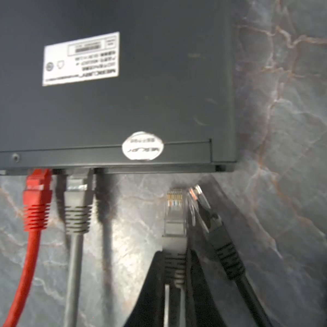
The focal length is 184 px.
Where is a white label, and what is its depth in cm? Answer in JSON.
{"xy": [80, 58], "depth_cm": 9.7}
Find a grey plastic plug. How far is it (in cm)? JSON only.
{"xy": [173, 209], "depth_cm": 9.6}
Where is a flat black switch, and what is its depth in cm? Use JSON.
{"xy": [149, 99], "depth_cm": 8.6}
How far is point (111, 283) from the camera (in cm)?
10.9
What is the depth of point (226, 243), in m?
0.09
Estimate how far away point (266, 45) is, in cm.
10.0
